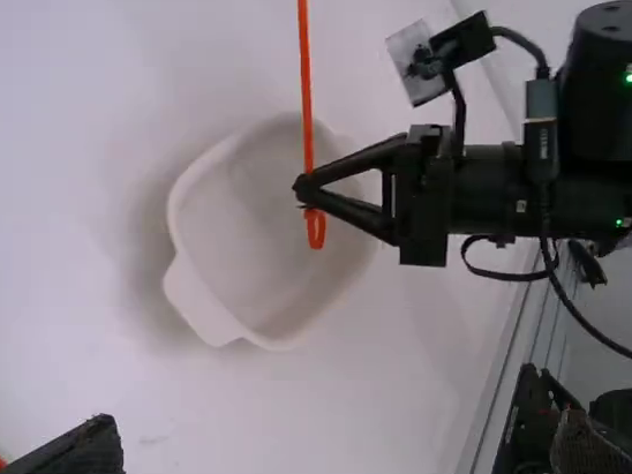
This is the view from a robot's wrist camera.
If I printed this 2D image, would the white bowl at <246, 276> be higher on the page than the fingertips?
Yes.
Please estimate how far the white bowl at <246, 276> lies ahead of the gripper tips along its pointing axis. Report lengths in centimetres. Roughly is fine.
24 cm.
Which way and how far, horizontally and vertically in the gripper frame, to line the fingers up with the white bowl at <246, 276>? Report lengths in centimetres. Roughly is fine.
7 cm left and 8 cm down.
